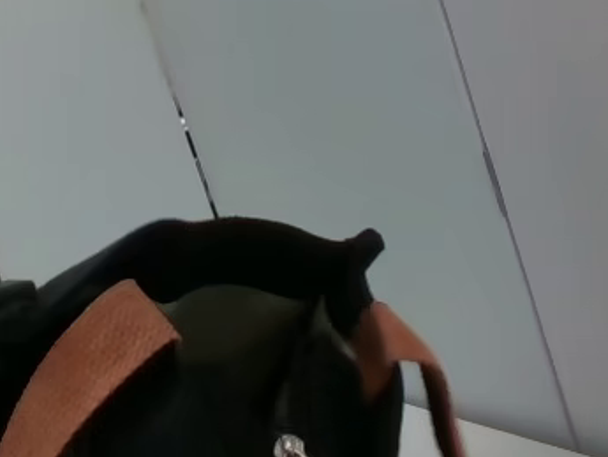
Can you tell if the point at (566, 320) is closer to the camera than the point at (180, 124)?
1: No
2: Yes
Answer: 2
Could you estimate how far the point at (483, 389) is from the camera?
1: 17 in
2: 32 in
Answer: 2
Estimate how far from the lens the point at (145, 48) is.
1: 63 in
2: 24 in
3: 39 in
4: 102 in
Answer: 3
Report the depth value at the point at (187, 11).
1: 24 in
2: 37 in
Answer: 2
